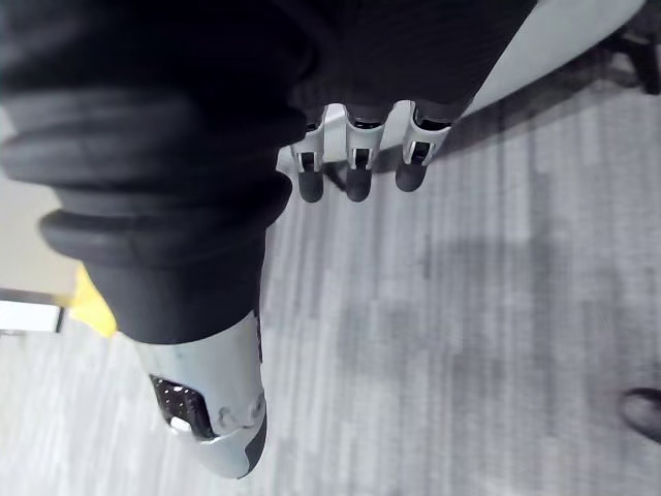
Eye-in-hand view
> What's the camera's distance to the surface at (375,341) in millimetres? A rough figure will do. Don't use digits.
Seven hundred twelve millimetres.
> Can you tell me whether the surface at (437,276) or the surface at (314,189) is closer to the camera?
The surface at (314,189).
> Is the surface at (599,141) nearer the camera than the surface at (401,18), or is it the reverse?
The surface at (401,18).
> At what distance from the camera does the surface at (444,266) appear in millimetres? A rough figure will do. Don't use digits.
Six hundred forty-eight millimetres.
> What distance separates the surface at (420,360) from the camera in millimetres? A rough figure will do. Don't use digits.
Six hundred thirty-four millimetres.
